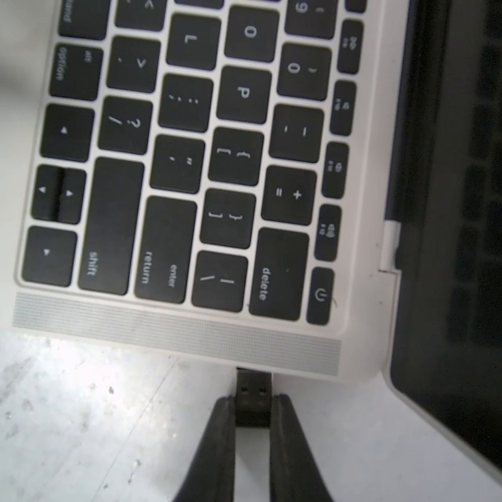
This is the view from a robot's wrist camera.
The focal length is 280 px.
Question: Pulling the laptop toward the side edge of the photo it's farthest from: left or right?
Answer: right

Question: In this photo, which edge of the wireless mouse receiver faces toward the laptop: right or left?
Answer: left

